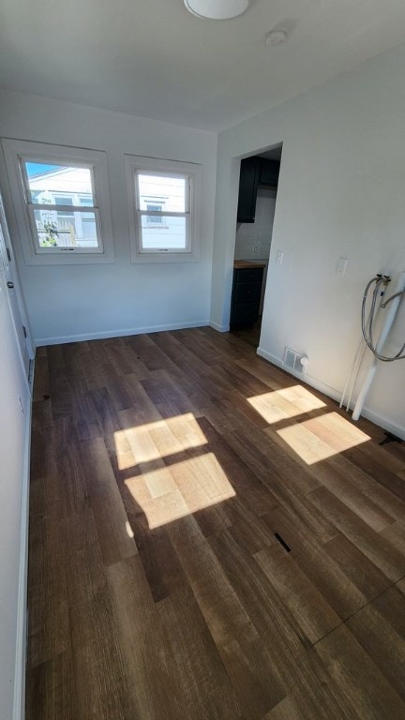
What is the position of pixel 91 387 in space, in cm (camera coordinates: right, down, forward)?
(-104, 26, 277)

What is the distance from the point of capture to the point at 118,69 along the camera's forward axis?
2262 mm

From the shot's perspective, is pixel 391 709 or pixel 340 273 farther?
pixel 340 273

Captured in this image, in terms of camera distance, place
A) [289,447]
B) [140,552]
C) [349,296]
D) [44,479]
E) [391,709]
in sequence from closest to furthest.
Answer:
[391,709]
[140,552]
[44,479]
[289,447]
[349,296]

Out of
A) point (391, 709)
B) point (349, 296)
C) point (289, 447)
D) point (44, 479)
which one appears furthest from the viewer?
point (349, 296)

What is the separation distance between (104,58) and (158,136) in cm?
137

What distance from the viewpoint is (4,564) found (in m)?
0.95

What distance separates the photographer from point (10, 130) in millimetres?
2812

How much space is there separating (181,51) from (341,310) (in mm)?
2197

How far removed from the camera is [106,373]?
3.04m

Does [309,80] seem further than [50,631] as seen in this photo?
Yes

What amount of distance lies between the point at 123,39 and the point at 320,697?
3.41 meters

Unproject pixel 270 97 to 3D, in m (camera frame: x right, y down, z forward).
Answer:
(0.60, -2.33, 2.61)

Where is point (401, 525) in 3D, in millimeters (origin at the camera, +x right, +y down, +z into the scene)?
(1046, 869, 1548)

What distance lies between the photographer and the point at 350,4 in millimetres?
1527

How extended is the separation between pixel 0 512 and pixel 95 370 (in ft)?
7.11

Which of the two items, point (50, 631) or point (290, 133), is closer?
point (50, 631)

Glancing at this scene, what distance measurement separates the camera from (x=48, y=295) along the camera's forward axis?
344 cm

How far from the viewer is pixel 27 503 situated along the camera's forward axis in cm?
157

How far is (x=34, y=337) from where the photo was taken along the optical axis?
11.6ft

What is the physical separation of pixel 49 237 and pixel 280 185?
2533 millimetres

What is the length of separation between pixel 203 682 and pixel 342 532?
35.3 inches

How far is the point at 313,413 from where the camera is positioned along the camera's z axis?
247cm
